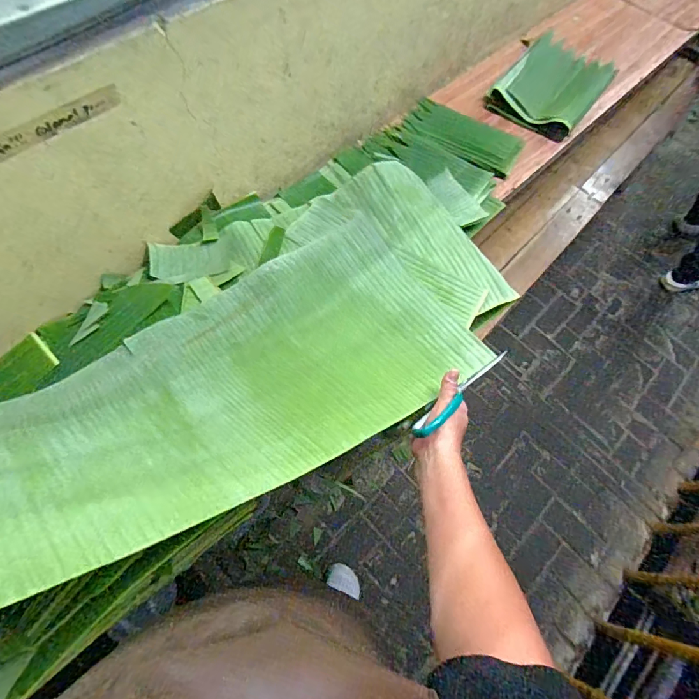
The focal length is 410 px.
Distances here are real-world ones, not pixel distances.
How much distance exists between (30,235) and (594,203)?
140.4 centimetres

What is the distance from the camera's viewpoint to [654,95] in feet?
4.482

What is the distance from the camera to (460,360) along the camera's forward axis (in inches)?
24.45

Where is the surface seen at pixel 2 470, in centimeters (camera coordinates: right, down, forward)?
(-33.9, 11.8, 40.0)

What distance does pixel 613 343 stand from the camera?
158.0cm

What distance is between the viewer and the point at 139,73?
47.9 centimetres

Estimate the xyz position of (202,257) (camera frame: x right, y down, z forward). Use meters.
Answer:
(-0.244, -0.153, 0.681)

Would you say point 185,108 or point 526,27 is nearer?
point 185,108

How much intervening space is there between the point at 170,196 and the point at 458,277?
47.5 centimetres

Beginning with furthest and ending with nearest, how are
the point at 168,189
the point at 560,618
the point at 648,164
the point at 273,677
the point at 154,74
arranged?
the point at 648,164
the point at 560,618
the point at 168,189
the point at 154,74
the point at 273,677

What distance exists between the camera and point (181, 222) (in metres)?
0.677

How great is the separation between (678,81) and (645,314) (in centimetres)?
80.2

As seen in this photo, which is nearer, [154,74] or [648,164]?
[154,74]

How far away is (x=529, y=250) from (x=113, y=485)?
112.8 cm

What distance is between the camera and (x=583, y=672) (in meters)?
1.170

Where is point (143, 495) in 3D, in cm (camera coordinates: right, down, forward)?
(-19.6, 13.8, 38.9)

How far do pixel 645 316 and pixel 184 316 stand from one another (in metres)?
1.703

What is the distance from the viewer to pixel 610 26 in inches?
39.97

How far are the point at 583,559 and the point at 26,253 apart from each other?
1531mm

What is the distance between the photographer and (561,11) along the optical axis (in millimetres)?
1011

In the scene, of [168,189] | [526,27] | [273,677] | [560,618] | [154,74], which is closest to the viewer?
[273,677]

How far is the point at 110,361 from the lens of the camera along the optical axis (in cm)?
57.8
